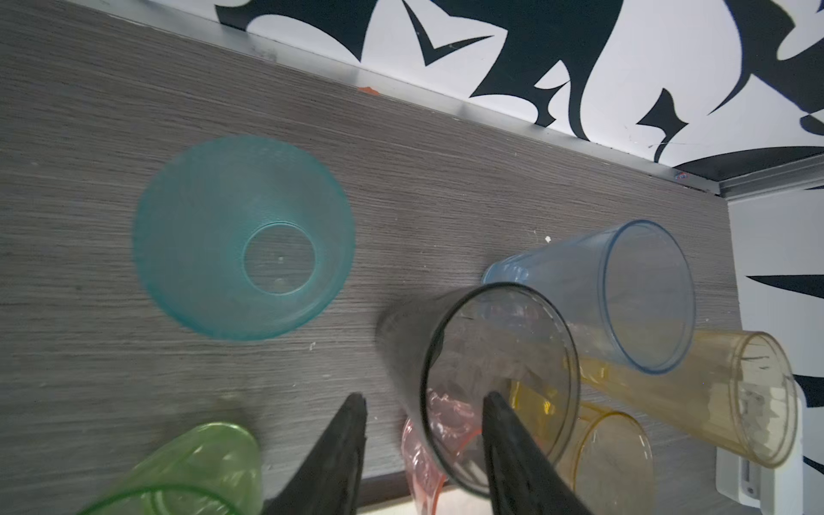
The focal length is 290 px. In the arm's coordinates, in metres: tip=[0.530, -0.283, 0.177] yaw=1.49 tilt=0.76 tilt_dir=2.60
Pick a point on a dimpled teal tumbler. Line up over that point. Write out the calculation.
Dimpled teal tumbler: pixel (284, 265)
Where the gripper would land: (347, 350)
Gap right in the picture ≈ -0.051 m
Gap up in the picture ≈ 0.061 m
Picture right, in the arm's axes = (cos(yaw), sin(yaw)) = (cos(1.49), sin(1.49)) = (0.081, 0.997)
Picture up, in the arm's axes = (-sin(yaw), cos(yaw)) = (-0.997, 0.081)
Move = gap right · picture right + gap up · picture up = -0.051 · (0.081, 0.997) + 0.061 · (-0.997, 0.081) = (-0.065, -0.046) m
New position = tip + move = (0.530, -0.283) + (-0.065, -0.046) = (0.465, -0.329) m
Length of the move = √((-0.065)² + (-0.046)²) = 0.080 m
Lined up before moving (within 0.02 m)? 0.080 ≥ 0.02, so no
